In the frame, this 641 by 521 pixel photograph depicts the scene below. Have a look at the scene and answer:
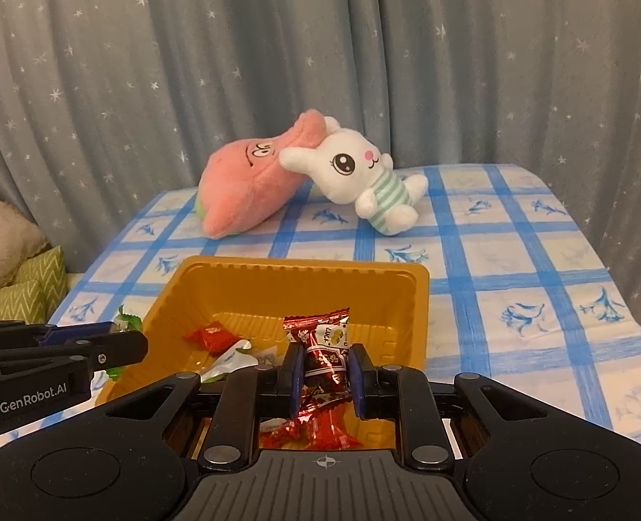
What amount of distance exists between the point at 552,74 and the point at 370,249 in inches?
20.81

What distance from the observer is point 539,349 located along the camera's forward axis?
0.964 feet

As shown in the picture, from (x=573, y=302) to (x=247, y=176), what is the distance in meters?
0.445

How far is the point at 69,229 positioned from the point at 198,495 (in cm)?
119.4

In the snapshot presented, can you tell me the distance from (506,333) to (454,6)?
0.537 metres

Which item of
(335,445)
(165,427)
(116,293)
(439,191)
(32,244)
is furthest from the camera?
(32,244)

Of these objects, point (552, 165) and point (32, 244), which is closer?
point (552, 165)

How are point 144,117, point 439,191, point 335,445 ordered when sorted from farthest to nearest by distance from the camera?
point 144,117, point 439,191, point 335,445

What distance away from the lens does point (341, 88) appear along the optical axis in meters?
0.564

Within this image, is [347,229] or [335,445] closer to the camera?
[335,445]

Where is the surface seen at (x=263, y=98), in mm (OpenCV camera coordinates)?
(-121, -344, 693)

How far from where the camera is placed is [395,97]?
0.605 m

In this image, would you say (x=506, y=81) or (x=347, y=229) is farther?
(x=506, y=81)

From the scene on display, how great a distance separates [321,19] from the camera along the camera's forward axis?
0.485 m

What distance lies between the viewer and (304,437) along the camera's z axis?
0.836 ft

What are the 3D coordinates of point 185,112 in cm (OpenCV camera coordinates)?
(-28.8, -31.6, 67.3)

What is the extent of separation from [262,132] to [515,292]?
600 millimetres

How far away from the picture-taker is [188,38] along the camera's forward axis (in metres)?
0.558

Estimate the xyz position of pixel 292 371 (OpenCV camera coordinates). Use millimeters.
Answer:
(-9, 33, 102)

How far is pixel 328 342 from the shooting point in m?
0.142

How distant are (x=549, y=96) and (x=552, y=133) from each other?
8.0 centimetres

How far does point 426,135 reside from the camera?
0.622 m

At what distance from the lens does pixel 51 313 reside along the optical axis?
74.8 centimetres
